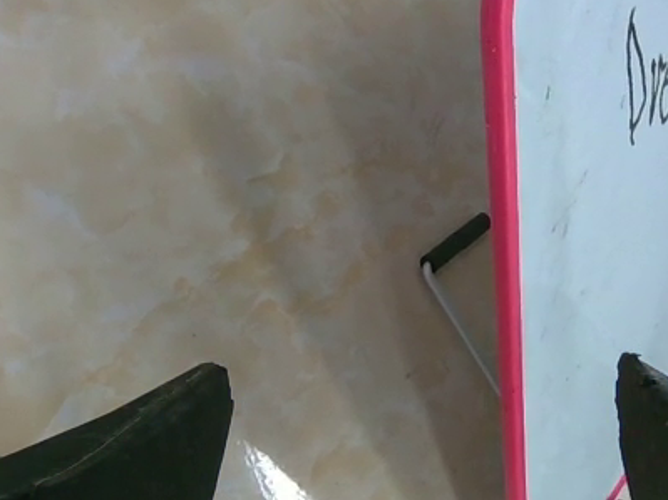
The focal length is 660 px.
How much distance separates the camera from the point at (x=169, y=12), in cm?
29.5 cm

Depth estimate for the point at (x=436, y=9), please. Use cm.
38.4 cm

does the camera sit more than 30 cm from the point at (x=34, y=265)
No

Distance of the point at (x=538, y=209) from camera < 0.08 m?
No

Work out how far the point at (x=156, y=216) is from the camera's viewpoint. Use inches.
10.5 in

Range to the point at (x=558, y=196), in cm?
18.2 cm

